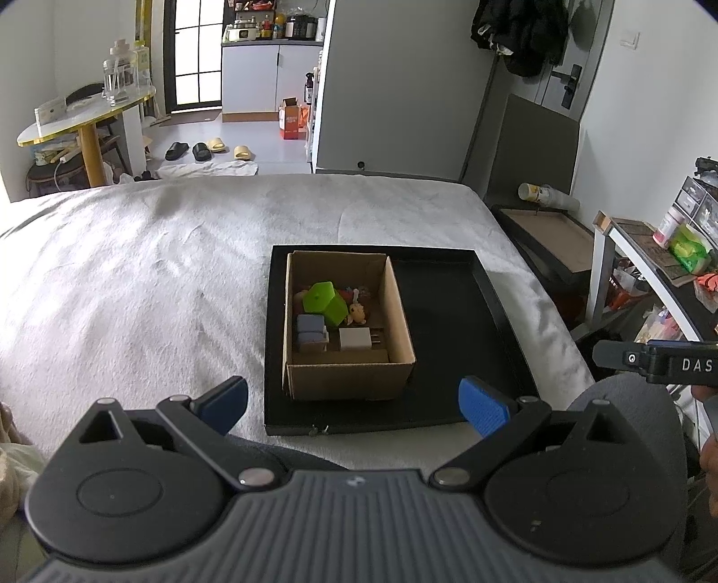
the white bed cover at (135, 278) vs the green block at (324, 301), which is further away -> The white bed cover is further away.
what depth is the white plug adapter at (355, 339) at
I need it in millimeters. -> Close to 484 mm.
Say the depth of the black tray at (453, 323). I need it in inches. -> Around 22.3 in.
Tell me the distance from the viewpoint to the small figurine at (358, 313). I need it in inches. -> 19.7 in from the camera.
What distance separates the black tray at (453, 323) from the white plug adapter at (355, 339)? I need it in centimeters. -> It's about 19.1 cm.
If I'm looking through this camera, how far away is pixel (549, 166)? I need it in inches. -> Around 39.7 in.
